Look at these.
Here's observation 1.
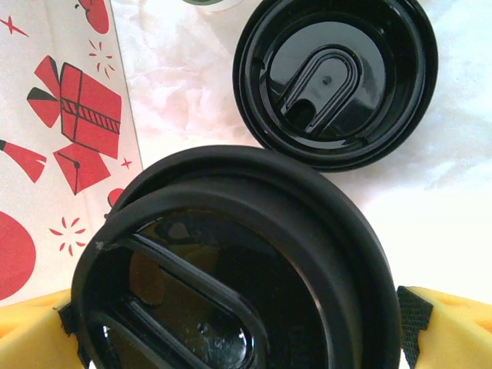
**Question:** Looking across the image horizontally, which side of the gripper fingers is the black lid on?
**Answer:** right

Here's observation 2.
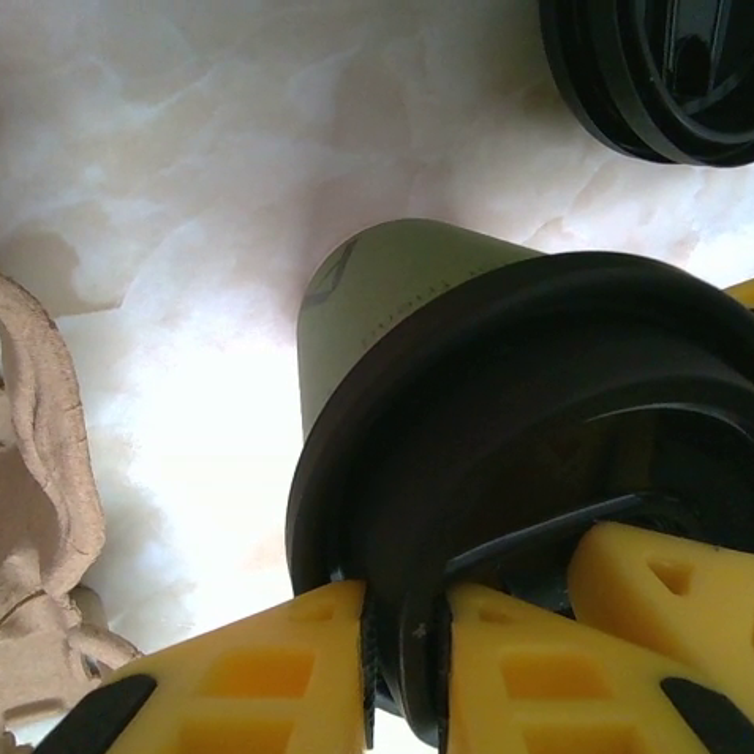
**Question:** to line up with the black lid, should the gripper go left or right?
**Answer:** right

